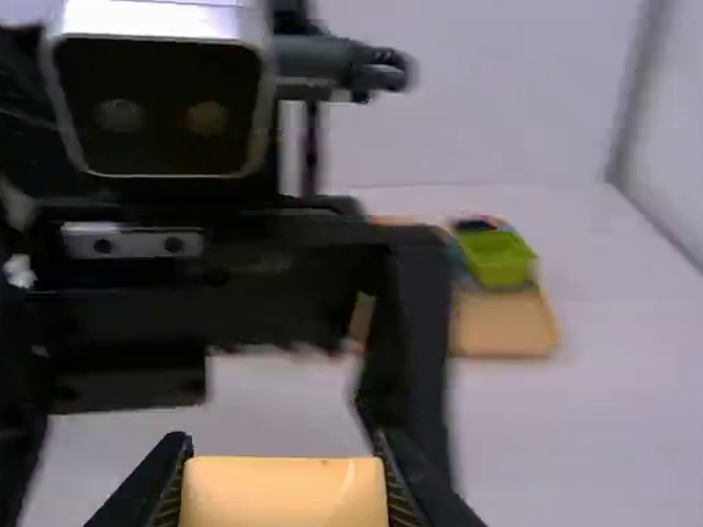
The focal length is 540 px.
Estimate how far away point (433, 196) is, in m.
0.80
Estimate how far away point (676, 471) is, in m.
0.38
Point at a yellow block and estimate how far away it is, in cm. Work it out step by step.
Location: (264, 520)
Edges: (180, 520), (386, 520)
Size in pixels = 386 - 180 = 206 px
Actual size ≈ 3.0 cm
Depth = focal length · actual size / size in pixels = 540 · 3.0 / 206 = 7.9 cm
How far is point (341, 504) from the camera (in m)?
0.08
